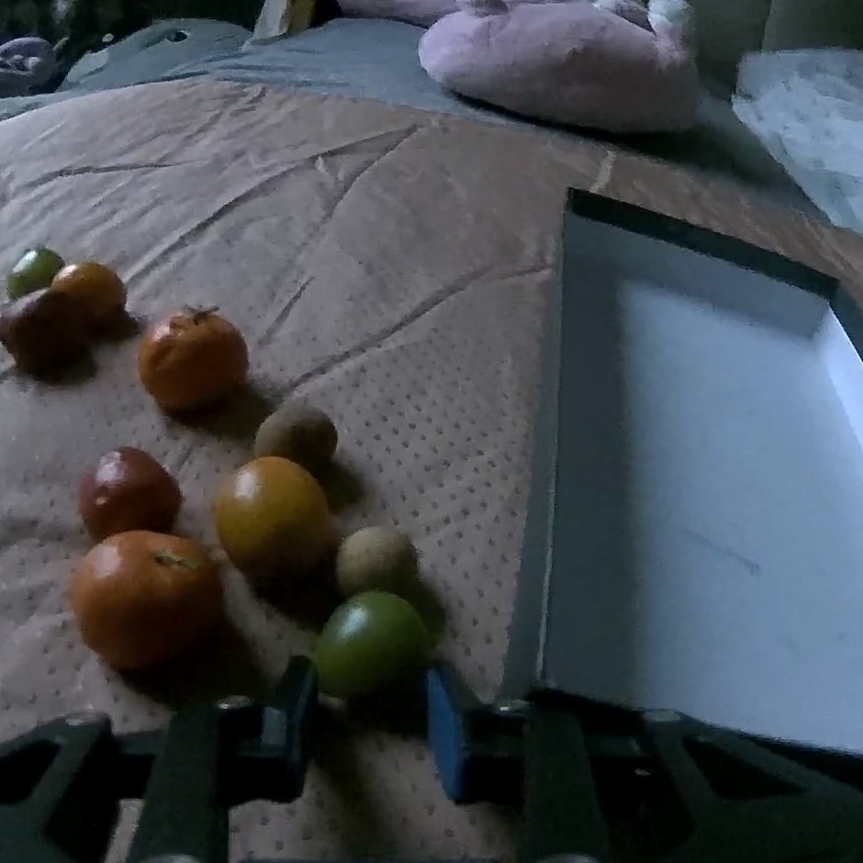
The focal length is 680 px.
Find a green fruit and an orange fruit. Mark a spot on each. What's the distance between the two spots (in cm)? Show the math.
Green fruit: at (376, 639), depth ≈ 14.7 cm
Orange fruit: at (141, 593), depth ≈ 15.4 cm
Gap in the image plane ≈ 5.6 cm
Depth gap = 15.4 - 14.7 = 0.7 cm
Straight-line distance = √(gap in the image plane² + depth gap²) = √(5.6² + 0.7²) = 5.6 cm
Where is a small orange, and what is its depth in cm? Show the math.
Location: (193, 357)
Edges: (146, 391), (237, 331)
Size in pixels = √((237 - 146)² + (391 - 331)²) = 109 px
Physical size ≈ 3.8 cm
Distance = focal length × physical size / size in pixels = 680 × 3.8 / 109 = 23.7 cm
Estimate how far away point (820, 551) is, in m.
0.217
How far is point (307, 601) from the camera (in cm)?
18.7
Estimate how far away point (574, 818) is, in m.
0.065
